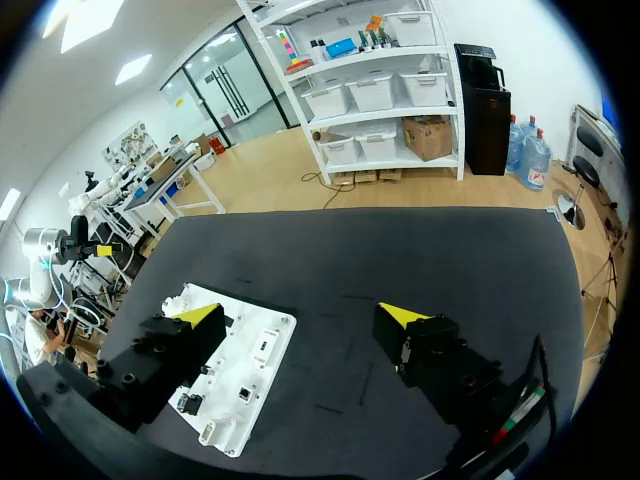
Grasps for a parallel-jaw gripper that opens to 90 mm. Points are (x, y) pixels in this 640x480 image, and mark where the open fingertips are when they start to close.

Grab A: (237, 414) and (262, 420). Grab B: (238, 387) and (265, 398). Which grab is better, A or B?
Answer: B

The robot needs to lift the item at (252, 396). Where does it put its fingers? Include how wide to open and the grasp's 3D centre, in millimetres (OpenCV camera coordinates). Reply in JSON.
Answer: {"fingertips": [[250, 411], [251, 380]], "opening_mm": 47, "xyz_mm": [-79, 220, 218]}

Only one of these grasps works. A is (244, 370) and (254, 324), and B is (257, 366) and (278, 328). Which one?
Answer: B

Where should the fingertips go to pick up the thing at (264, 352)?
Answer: [[247, 358], [296, 333]]

